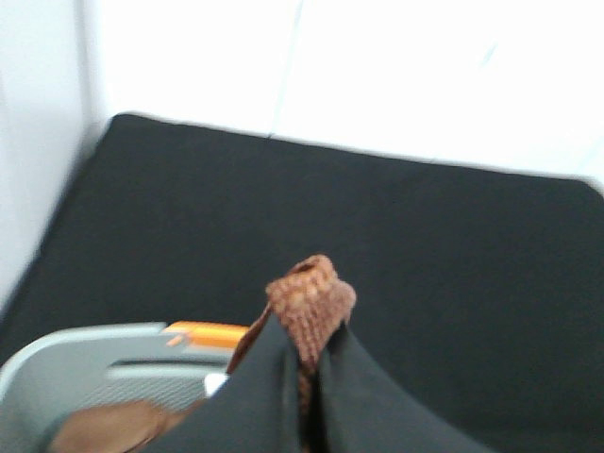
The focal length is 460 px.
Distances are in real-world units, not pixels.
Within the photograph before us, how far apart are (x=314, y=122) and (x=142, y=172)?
395 mm

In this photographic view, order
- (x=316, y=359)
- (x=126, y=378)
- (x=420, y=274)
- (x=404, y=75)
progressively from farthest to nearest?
(x=404, y=75) > (x=420, y=274) > (x=126, y=378) > (x=316, y=359)

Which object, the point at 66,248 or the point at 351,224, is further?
the point at 351,224

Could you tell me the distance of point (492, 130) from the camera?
112.4cm

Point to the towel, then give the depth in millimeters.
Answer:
(308, 294), 90 millimeters

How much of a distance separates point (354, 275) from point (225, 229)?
23.5 centimetres

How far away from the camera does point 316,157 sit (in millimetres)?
1035

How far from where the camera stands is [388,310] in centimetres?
74.9

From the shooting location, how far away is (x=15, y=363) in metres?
0.384

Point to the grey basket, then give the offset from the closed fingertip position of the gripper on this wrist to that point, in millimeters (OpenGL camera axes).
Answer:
(86, 369), offset (-200, -122, -320)

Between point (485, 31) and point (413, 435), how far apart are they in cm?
104.3

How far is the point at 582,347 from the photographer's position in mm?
780

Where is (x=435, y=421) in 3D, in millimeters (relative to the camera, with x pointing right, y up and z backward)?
(19, -31, -67)

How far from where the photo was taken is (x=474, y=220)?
0.981 meters

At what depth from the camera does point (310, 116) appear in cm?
104.5

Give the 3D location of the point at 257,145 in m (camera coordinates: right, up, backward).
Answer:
(-0.095, 0.131, -1.017)

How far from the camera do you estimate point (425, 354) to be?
70.3cm

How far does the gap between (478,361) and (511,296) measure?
17.5 cm

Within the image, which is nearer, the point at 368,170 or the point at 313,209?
the point at 313,209
